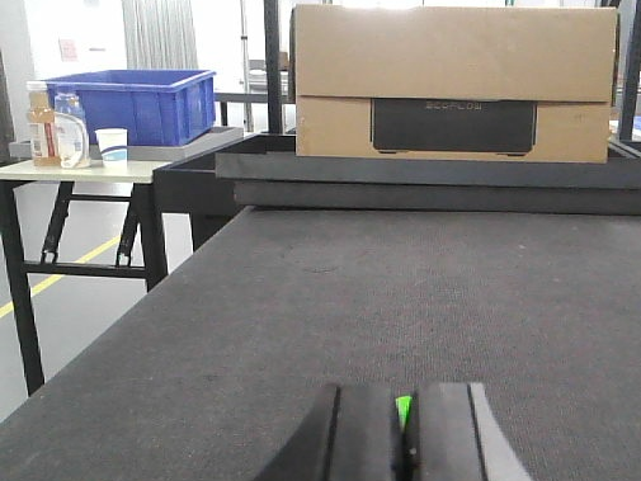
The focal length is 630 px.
Do you know how wide the large cardboard box is (m)?
=> 0.2 metres
Need the large cardboard box's length. (in m)
=> About 0.5 metres.
When you look at this picture and think about how far things are from the camera, which would you say is nearer, the large cardboard box or the small cup?
=> The large cardboard box is closer to the camera.
Please report the distance between the lens and the blue bin. (in m)
=> Close to 1.7 metres.
